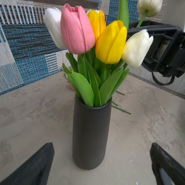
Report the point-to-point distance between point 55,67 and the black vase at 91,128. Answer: ~23.2 inches.
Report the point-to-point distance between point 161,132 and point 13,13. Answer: ~29.1 inches.
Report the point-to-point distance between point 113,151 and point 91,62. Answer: ~11.3 inches.
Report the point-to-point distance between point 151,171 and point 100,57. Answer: ~13.4 inches.
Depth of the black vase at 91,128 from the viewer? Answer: ~7.6 inches.
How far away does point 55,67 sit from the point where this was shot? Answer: ~27.1 inches.
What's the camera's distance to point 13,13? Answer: ~17.3 inches.
